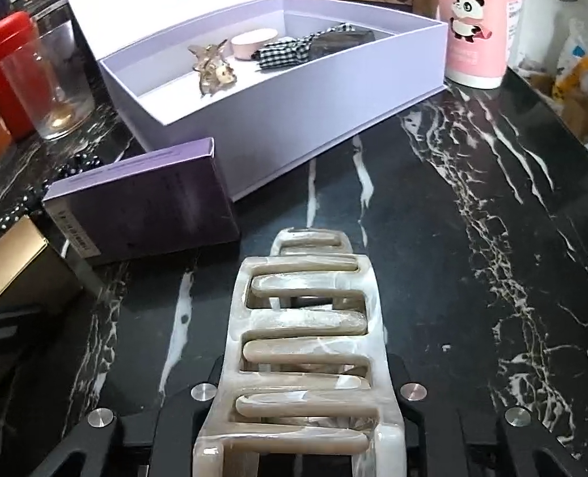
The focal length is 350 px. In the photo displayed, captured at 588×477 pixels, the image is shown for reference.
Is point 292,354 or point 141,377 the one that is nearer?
point 292,354

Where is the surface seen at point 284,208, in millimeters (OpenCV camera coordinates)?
(-5, -16, 183)

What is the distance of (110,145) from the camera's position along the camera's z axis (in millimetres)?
262

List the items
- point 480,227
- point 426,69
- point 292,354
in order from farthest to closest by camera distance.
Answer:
1. point 426,69
2. point 480,227
3. point 292,354

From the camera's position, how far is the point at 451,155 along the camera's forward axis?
0.642 ft

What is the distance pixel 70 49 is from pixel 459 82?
1.222 ft

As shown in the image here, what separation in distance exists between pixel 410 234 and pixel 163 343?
0.123m

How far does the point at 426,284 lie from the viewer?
0.141 m

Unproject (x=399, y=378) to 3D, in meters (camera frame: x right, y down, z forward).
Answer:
(0.028, 0.038, 0.086)

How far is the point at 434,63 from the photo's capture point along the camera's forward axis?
228mm

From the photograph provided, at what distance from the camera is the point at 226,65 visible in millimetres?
277

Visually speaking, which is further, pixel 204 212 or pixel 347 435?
pixel 204 212

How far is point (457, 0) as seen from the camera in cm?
20.3

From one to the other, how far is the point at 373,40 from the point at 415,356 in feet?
0.827

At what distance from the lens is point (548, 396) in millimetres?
98

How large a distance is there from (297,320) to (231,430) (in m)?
0.037

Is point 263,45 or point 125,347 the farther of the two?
point 263,45

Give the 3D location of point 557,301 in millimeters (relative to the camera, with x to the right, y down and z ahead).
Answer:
(118, 29, 123)

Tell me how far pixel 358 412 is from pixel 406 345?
0.060 meters

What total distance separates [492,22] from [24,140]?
0.511 meters

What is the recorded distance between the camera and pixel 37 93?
255 mm

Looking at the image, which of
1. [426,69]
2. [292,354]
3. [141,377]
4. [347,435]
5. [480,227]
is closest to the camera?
[347,435]

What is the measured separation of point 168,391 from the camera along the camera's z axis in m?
0.124
